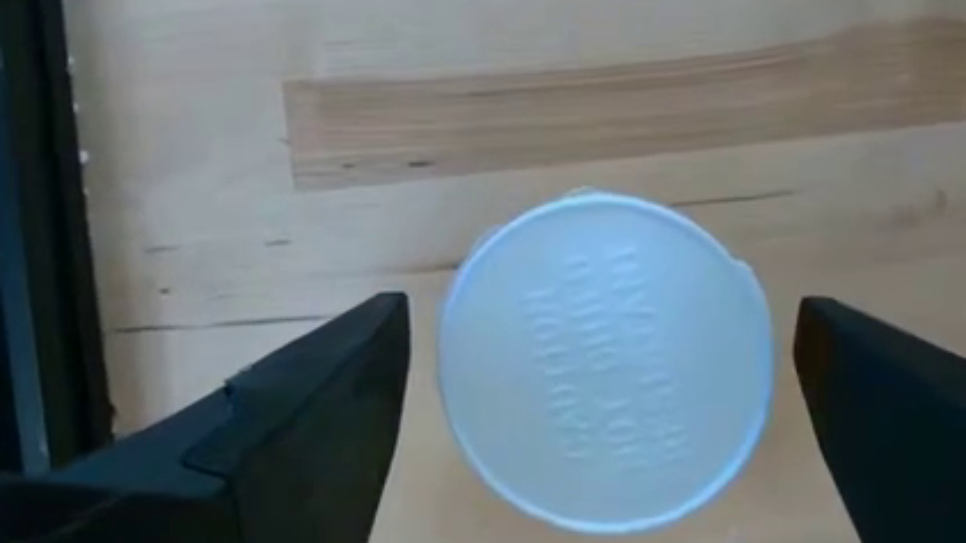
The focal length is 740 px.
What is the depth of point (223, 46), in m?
0.178
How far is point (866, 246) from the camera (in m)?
0.169
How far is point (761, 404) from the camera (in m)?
0.099
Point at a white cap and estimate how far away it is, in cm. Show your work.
Position in the image: (603, 331)
Endpoints: (605, 193), (605, 532)
Span in the image = 532 - 193 = 339 px
Real span ≈ 4.6 cm
Depth = focal length * real span / span in the image = 740 * 4.6 / 339 = 10.0 cm
